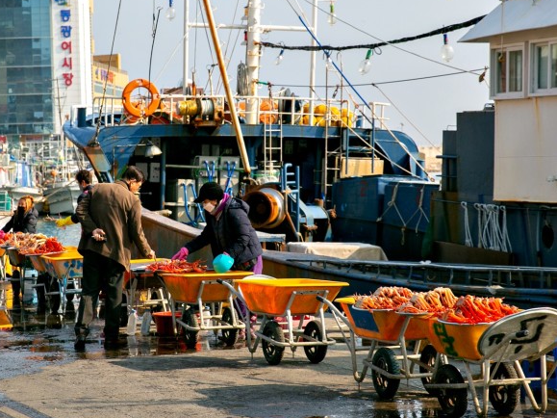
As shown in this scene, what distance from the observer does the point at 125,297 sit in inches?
537

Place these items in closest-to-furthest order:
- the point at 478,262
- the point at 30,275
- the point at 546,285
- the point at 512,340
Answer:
1. the point at 512,340
2. the point at 546,285
3. the point at 478,262
4. the point at 30,275

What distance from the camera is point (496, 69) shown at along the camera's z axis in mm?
12832

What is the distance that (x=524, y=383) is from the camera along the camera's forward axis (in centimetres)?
738

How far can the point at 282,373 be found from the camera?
931 cm

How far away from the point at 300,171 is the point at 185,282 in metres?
16.5

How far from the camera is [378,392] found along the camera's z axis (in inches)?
319

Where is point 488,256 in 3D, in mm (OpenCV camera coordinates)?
(2716, 614, 13740)

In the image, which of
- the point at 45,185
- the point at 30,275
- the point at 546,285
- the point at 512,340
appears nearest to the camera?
the point at 512,340

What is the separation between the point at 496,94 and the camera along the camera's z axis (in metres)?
12.7

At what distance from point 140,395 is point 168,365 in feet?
5.00

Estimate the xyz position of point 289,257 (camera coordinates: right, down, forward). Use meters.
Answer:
(0.14, 0.63, 13.67)

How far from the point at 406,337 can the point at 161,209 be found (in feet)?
61.1

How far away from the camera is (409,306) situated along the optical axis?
306 inches

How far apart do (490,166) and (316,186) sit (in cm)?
1178

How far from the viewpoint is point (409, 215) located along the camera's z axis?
18.6 m

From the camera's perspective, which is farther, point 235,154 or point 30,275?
point 235,154

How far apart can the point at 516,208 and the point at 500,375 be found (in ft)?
18.4

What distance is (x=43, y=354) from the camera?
10215 mm

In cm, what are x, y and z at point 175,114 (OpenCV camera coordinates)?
(-261, -240, 2621)

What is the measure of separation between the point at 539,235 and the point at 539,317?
564 centimetres

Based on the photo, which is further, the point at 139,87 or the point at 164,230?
the point at 139,87
